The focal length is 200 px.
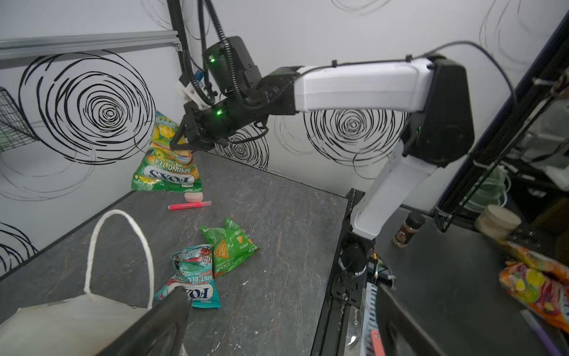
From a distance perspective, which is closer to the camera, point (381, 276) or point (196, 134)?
point (196, 134)

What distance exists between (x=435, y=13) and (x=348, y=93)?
0.38 m

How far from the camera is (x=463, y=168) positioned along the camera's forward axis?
1.879 ft

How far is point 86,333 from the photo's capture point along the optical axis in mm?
226

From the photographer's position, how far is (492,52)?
0.44 meters

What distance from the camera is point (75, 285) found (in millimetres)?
464

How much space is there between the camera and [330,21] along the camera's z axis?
53.5cm

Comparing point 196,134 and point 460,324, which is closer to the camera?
point 196,134

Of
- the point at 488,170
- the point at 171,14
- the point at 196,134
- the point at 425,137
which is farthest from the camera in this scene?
the point at 171,14

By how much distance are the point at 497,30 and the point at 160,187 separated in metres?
0.78

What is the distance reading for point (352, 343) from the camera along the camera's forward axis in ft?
1.33

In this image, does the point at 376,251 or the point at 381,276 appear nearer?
the point at 381,276

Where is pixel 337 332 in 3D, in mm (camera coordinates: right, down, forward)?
(117, 303, 422)

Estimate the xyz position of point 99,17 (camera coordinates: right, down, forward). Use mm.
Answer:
(-487, -403, 528)

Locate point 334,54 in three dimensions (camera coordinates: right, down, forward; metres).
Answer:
(0.149, -0.337, 0.570)

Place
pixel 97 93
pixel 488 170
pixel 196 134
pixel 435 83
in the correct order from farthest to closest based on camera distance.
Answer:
pixel 97 93 > pixel 488 170 > pixel 196 134 > pixel 435 83

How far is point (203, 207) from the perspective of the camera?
2.192ft

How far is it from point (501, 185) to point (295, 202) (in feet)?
2.41

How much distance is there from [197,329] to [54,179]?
54.6cm

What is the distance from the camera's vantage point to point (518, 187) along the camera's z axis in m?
0.83

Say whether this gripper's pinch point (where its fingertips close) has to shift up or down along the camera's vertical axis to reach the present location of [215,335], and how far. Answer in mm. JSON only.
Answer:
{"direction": "down", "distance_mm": 248}

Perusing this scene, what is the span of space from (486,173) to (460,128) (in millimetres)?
443

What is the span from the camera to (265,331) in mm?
418

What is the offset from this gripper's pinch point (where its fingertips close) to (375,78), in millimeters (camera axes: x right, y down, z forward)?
(125, -179, 173)

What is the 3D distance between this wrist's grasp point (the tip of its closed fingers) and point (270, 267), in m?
0.46

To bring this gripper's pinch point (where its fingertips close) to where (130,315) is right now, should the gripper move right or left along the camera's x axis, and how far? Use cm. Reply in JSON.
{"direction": "left", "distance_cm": 18.7}

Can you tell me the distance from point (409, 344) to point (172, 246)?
2.000ft
